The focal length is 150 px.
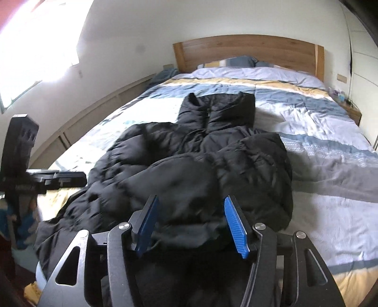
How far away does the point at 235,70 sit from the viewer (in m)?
1.175

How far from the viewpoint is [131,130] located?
0.417m

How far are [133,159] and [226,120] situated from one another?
31.2 centimetres

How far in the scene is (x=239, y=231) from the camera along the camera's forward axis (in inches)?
2.93

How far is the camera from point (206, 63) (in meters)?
1.409

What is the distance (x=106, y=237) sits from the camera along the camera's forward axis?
0.064 meters

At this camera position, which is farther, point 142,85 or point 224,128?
point 142,85

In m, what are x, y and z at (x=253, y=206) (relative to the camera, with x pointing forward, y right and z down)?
(0.187, 0.089, 0.066)

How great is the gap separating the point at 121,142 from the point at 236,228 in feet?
1.288

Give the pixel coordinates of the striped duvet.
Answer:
(318, 132)

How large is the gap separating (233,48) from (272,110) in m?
1.209

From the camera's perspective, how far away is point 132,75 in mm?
1513

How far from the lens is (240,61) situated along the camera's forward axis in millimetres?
1221

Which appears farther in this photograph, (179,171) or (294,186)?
(294,186)

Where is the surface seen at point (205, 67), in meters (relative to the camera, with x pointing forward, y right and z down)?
(1.407, 0.159, -1.050)

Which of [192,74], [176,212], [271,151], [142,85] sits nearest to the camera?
[176,212]

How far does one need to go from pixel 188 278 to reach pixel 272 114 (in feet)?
2.105

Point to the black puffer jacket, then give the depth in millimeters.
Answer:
[201,170], 214 millimeters

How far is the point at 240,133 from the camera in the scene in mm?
382
